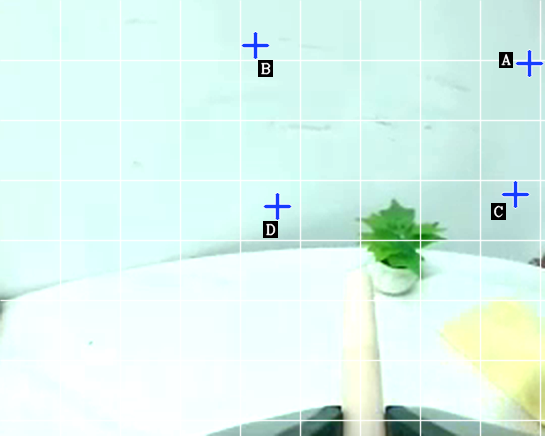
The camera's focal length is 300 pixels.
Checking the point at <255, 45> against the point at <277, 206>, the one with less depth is the point at <255, 45>.
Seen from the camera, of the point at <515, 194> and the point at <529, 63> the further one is the point at <515, 194>.
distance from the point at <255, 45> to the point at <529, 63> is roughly 0.671 metres
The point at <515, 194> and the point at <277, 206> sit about 0.783 metres from each other.
